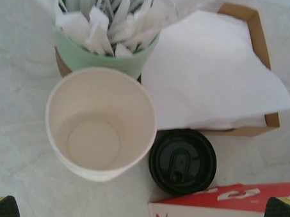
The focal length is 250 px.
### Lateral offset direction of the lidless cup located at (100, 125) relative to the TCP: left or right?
left

